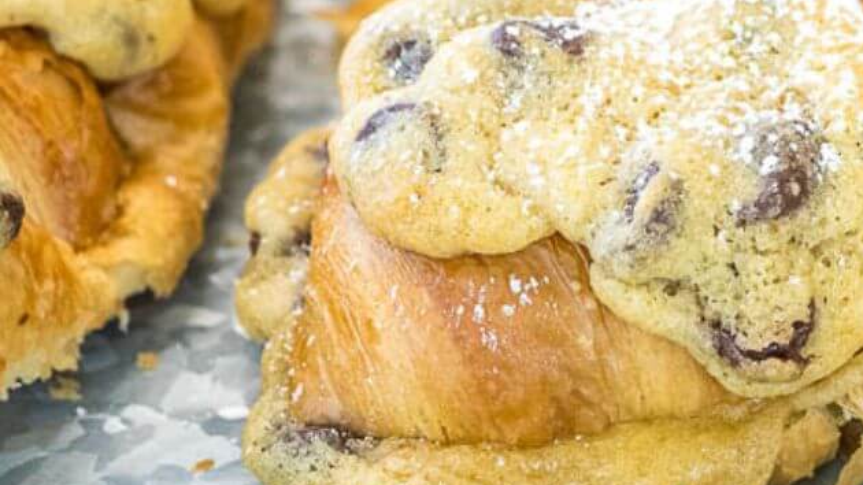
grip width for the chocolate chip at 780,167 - 0.9 cm
